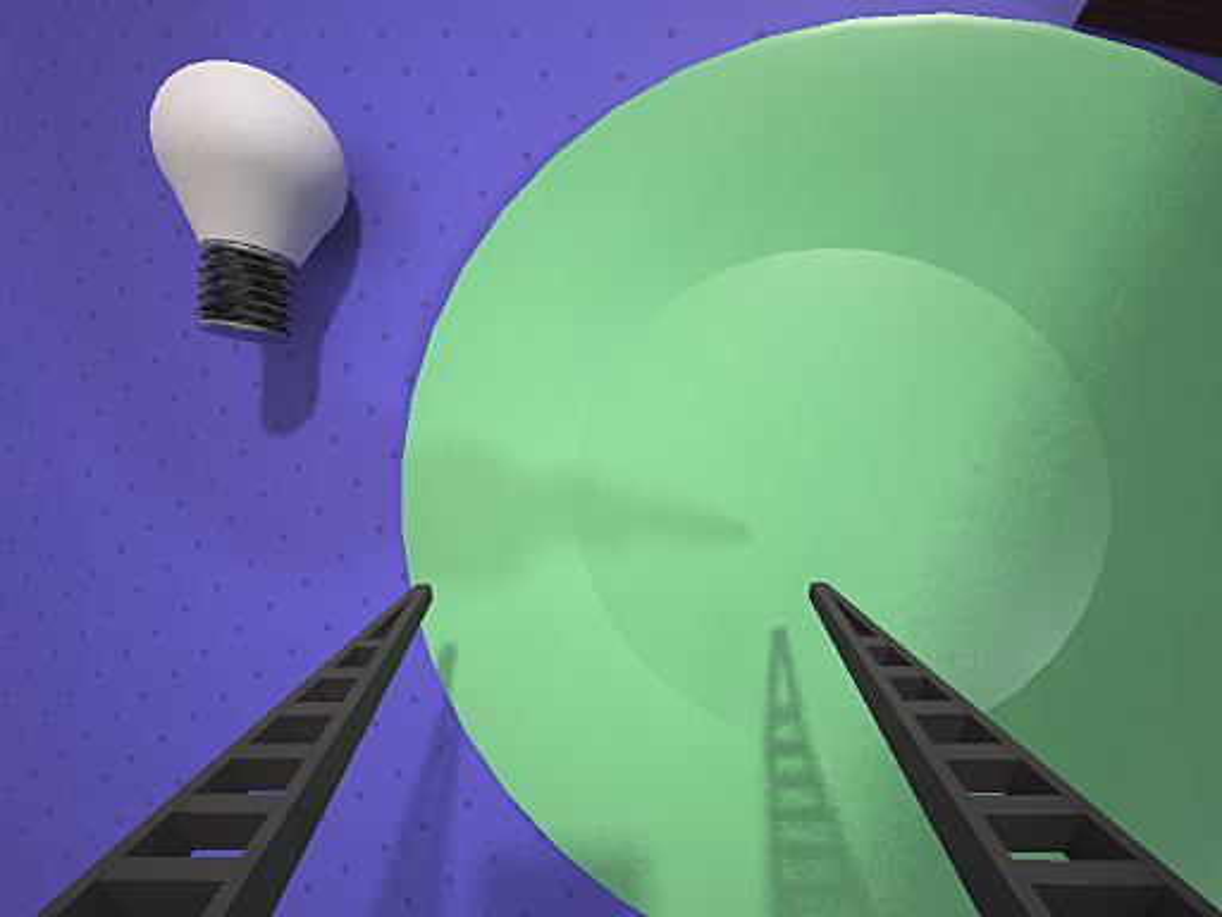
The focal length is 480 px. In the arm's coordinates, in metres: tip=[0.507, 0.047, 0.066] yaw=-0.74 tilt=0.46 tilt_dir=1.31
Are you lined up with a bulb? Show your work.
Bulb: at (247, 189)
Where the gripper would land: (642, 565)
Gap right in the image ≈ -0.110 m
Gap up in the image ≈ 0.113 m
Image right, in the arm's axes = (cos(yaw), sin(yaw)) = (cos(-0.74), sin(-0.74)) = (0.738, -0.674)
Image up, in the arm's axes = (-sin(yaw), cos(yaw)) = (0.674, 0.738)
Move = gap right × image right + gap up × image up = -0.110 × (0.738, -0.674) + 0.113 × (0.674, 0.738) = (-0.005, 0.158) m
New position = tip + move = (0.507, 0.047) + (-0.005, 0.158) = (0.502, 0.205) m
Distance to move = √((-0.005)² + 0.158²) = 0.158 m
Lined up (within 0.02 m)? 0.158 ≥ 0.02, so no
